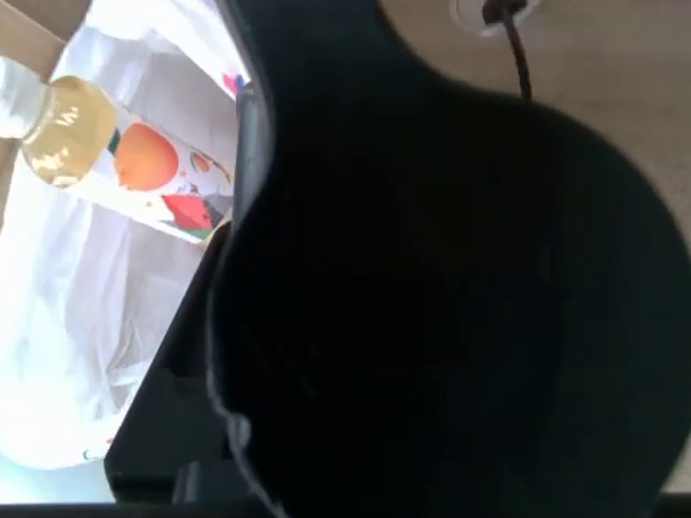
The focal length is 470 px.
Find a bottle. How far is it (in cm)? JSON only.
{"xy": [101, 153], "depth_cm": 27.4}
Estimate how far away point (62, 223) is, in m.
0.368
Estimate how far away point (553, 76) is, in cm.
26.4
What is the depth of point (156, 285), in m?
0.389
